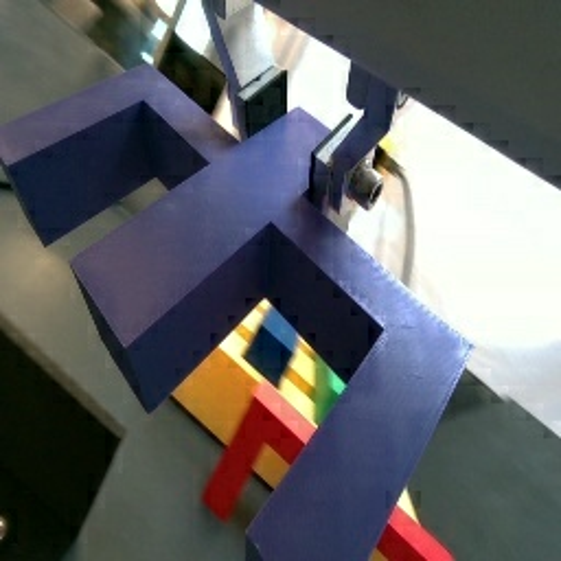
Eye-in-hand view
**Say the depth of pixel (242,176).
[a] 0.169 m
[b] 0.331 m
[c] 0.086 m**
a

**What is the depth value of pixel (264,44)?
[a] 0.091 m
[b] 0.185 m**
b

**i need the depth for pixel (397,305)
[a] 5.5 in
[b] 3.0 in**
a

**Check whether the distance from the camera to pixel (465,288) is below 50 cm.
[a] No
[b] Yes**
a

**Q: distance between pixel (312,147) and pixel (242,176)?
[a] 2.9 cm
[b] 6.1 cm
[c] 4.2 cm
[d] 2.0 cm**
c

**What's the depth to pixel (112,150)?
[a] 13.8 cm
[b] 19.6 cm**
b

